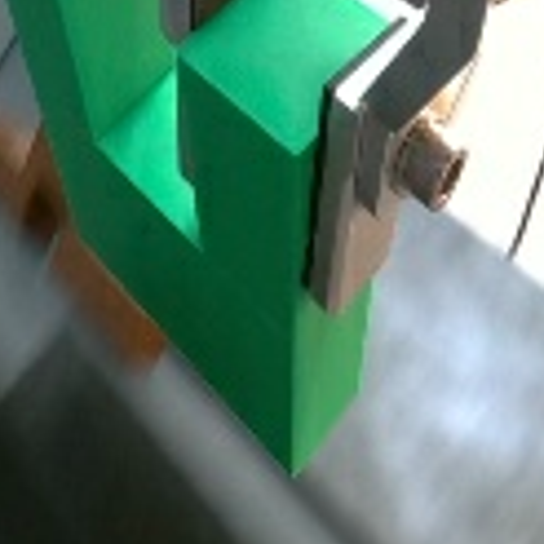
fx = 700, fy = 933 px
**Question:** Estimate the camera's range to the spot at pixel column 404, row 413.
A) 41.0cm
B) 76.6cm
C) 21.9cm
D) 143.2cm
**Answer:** A

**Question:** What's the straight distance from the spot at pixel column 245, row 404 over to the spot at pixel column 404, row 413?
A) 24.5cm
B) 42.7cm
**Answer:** A

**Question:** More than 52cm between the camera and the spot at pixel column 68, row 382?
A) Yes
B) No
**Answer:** B

